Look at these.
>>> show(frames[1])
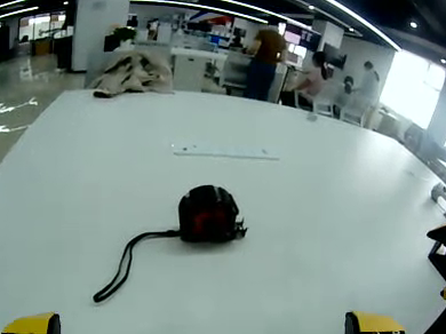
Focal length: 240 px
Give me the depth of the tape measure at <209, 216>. 33.5 cm
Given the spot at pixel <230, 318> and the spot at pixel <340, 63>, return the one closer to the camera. The spot at pixel <230, 318>
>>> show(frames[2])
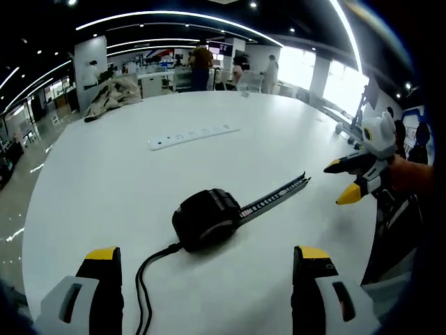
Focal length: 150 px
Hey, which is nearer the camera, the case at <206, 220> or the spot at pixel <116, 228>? The case at <206, 220>
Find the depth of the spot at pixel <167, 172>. 30.6 cm
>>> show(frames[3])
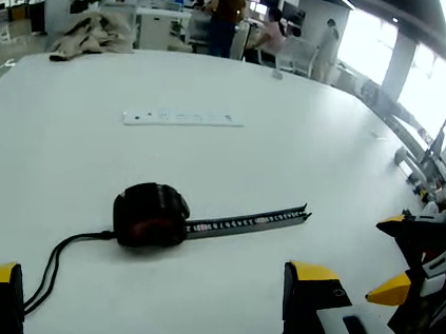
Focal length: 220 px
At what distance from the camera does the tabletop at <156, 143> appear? 41.5 cm
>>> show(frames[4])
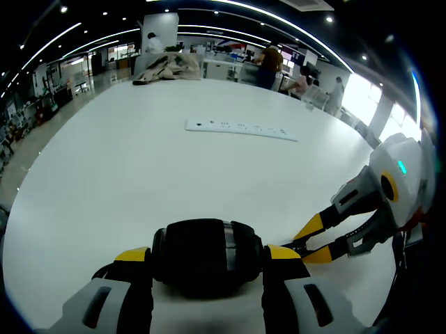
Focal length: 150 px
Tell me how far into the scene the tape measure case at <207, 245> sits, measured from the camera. 7.2 cm
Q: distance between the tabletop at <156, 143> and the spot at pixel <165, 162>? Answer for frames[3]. 5.4 cm
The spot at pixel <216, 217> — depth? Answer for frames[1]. 33.9 cm
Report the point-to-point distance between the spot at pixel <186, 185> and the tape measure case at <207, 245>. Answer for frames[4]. 14.1 cm
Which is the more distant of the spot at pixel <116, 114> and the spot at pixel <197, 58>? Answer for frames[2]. The spot at pixel <197, 58>
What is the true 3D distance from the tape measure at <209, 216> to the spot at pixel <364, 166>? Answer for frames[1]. 77.2 cm
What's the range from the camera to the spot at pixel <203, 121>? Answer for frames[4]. 33.5 cm
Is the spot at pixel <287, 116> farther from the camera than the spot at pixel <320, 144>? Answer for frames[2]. Yes
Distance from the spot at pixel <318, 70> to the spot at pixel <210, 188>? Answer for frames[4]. 440.2 cm
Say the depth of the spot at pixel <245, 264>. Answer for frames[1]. 34.5 cm
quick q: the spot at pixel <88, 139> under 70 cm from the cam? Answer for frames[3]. Yes
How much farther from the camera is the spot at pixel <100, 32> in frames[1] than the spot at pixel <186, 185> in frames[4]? 401.1 cm
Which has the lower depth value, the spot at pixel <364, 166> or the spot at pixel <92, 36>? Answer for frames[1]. The spot at pixel <364, 166>
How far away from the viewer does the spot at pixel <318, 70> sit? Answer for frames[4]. 236.1 cm
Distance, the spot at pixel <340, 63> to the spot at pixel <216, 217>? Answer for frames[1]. 450.4 cm
